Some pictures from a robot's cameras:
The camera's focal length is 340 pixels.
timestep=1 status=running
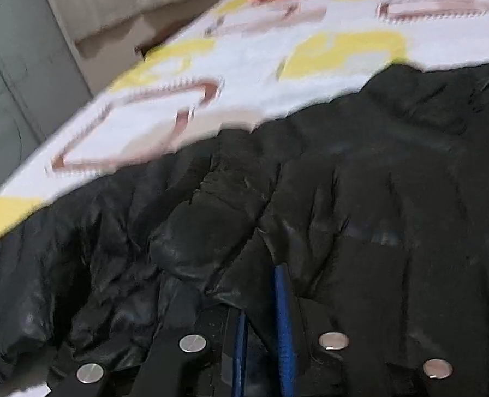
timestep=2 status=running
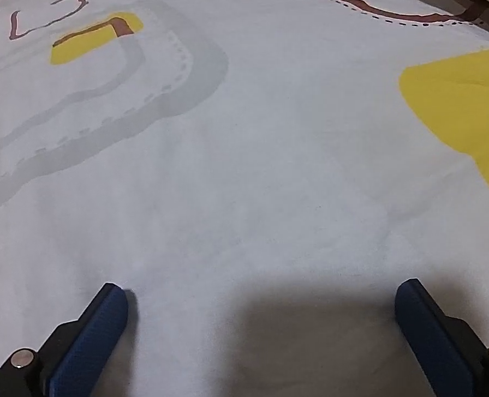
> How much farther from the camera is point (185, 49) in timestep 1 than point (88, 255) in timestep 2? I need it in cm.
59.1 cm.
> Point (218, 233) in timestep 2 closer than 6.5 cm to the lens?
Nope.
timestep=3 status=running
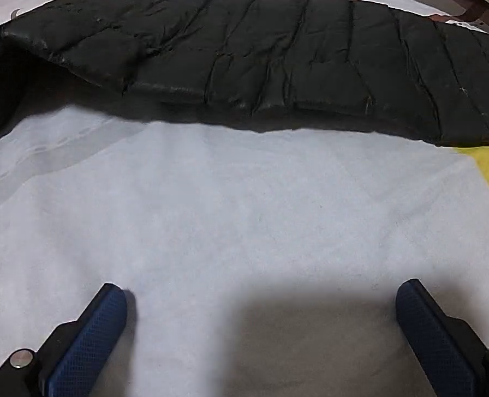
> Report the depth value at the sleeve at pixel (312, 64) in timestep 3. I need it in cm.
About 15.8 cm.
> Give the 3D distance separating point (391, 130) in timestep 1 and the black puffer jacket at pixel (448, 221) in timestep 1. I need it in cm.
About 9.9 cm.
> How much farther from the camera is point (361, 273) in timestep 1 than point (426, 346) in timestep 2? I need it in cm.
7.2 cm.
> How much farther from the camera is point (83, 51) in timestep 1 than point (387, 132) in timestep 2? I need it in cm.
181.6 cm.
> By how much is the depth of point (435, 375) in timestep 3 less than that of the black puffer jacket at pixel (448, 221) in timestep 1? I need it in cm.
8.7 cm.
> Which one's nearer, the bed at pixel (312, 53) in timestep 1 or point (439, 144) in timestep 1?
Point (439, 144) in timestep 1.
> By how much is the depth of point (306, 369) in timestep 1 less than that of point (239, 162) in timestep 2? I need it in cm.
7.2 cm.
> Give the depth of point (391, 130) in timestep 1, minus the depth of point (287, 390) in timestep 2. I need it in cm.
14.7 cm.
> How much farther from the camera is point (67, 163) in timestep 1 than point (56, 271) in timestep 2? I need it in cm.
31.9 cm.
